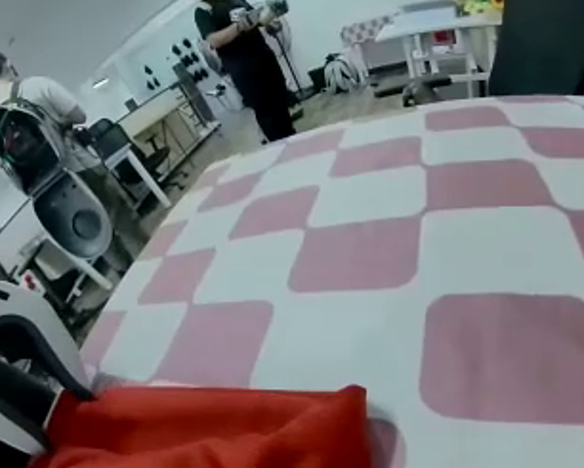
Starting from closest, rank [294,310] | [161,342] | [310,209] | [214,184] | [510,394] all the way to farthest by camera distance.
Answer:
[510,394] → [294,310] → [161,342] → [310,209] → [214,184]

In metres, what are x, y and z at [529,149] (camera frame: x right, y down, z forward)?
(0.187, -0.083, 0.203)

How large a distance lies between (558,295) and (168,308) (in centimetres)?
25.5

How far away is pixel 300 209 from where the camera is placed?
24.8 cm

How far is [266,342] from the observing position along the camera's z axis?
151mm

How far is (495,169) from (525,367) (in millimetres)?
161

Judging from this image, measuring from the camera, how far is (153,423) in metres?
0.127

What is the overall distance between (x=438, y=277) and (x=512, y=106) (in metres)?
0.270

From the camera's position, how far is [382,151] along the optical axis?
0.905ft

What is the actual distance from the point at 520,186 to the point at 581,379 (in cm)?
14.0

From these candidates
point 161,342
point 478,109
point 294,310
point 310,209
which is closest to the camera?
point 294,310

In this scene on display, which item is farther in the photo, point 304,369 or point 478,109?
point 478,109

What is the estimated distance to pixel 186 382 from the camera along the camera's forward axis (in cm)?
15.1

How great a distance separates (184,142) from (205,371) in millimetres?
4489

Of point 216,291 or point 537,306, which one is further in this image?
point 216,291

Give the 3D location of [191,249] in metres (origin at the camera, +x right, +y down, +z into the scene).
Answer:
(-0.096, 0.012, 0.278)

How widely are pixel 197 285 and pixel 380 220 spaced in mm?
146

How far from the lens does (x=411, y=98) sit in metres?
0.797

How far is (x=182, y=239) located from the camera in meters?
0.308

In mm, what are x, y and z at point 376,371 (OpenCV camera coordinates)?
(38, 59, 113)

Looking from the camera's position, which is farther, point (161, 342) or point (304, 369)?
point (161, 342)

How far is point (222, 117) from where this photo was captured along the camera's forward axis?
15.892ft

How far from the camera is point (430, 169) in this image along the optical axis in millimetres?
224
